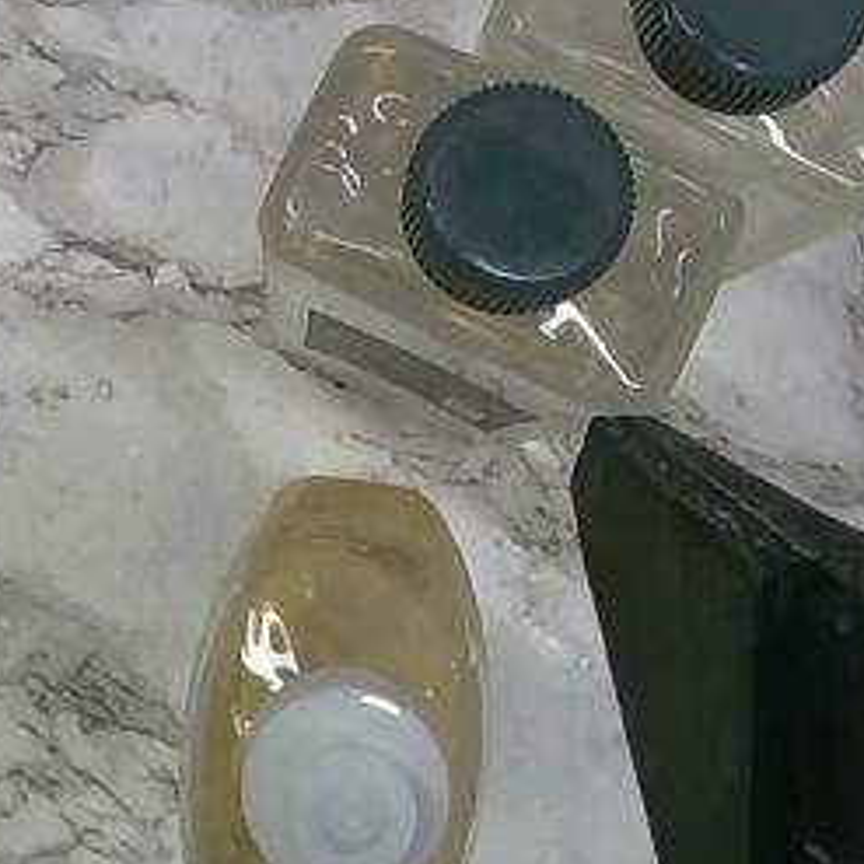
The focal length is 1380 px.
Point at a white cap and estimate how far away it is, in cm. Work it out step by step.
Position in the image: (348, 785)
Opposite edges: (243, 785), (449, 785)
Size in the image = 449 - 243 = 206 px
Real size ≈ 3.0 cm
Distance from the camera = focal length * real size / size in the image = 1380 * 3.0 / 206 = 20.1 cm
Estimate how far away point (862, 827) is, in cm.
8.6
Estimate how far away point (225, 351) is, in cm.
38.9
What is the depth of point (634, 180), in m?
0.213
